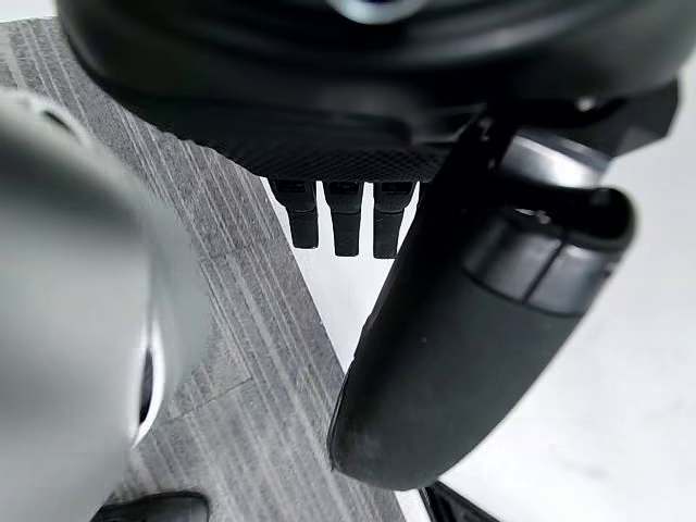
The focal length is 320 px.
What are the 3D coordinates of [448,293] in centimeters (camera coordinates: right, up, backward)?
(1.3, -0.3, -4.8)

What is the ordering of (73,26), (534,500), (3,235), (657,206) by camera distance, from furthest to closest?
1. (534,500)
2. (657,206)
3. (3,235)
4. (73,26)

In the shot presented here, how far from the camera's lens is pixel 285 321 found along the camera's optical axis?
1.920 ft

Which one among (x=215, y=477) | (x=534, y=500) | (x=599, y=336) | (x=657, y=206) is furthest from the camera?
(x=215, y=477)

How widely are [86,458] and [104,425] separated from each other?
11mm

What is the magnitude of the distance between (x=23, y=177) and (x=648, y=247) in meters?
0.24

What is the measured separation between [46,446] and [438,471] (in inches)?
4.24

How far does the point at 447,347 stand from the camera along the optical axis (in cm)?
5.2

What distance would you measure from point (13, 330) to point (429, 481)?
0.365 ft

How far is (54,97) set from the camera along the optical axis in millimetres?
476

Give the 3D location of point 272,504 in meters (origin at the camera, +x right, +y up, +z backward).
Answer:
(-0.152, -0.380, -0.537)

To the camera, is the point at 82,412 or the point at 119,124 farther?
the point at 119,124

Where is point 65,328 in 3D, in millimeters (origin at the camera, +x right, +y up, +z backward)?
(-94, -17, -101)

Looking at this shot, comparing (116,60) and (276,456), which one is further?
(276,456)

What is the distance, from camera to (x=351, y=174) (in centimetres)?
8.4

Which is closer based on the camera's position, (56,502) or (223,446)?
(56,502)

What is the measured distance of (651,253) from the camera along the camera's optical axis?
0.464 feet

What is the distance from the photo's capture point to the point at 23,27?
0.46m

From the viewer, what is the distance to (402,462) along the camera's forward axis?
66 mm

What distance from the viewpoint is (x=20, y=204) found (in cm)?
9.6

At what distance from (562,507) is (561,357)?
14.6cm

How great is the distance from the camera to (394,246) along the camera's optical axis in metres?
0.15
